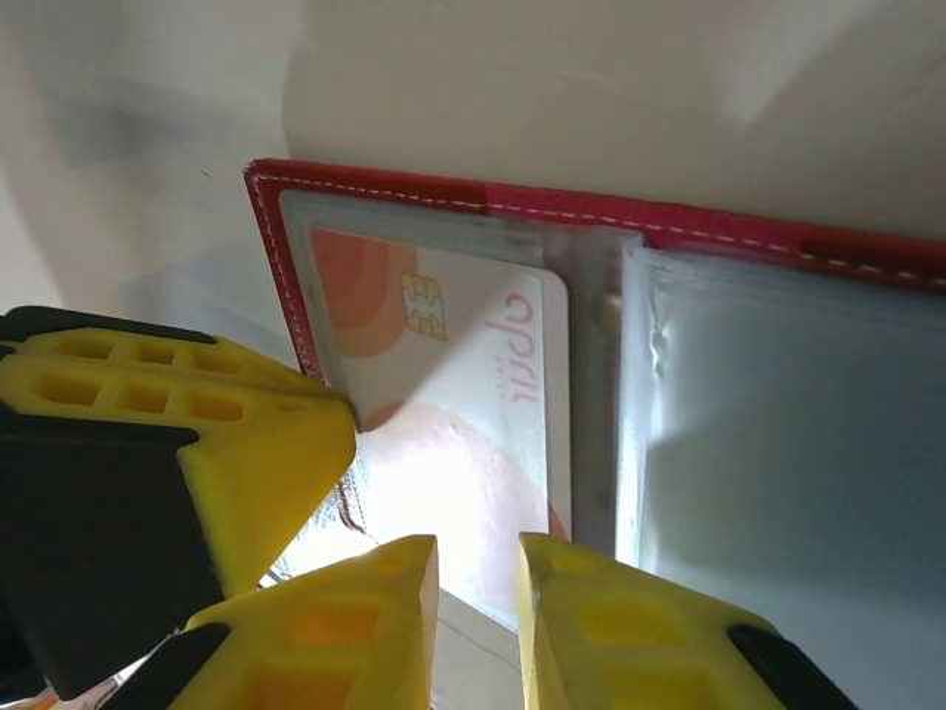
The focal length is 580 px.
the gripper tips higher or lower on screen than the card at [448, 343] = lower
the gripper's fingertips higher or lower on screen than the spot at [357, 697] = higher
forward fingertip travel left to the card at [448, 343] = 0.021 metres
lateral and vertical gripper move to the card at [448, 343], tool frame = left: 0.005 metres; up: 0.029 metres
